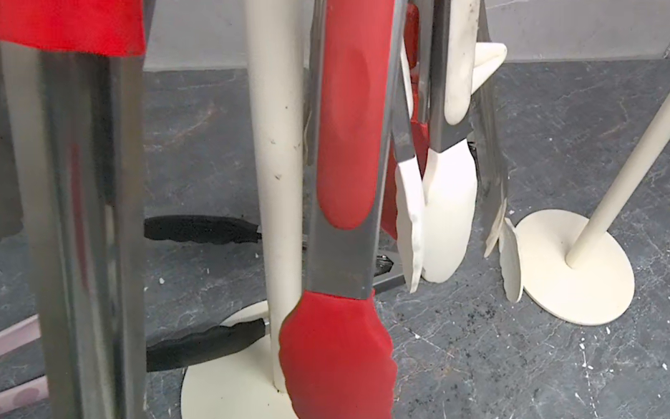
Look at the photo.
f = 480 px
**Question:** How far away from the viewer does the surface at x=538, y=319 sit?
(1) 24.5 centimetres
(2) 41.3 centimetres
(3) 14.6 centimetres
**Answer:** (2)

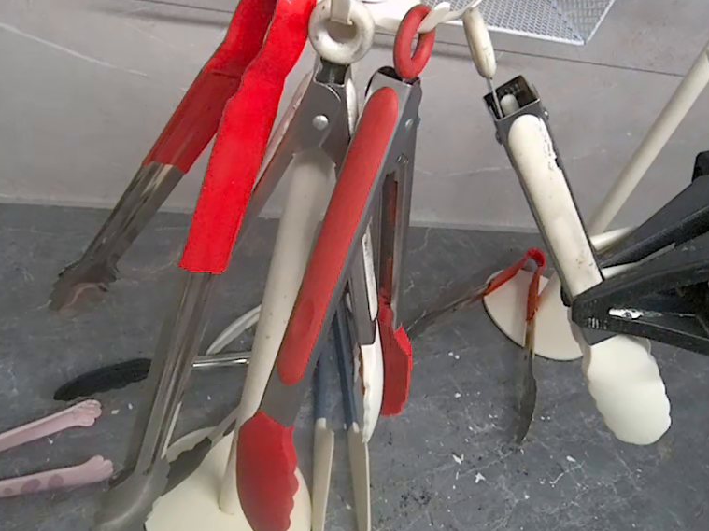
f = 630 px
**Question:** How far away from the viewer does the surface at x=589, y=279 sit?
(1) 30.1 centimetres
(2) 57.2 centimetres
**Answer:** (1)

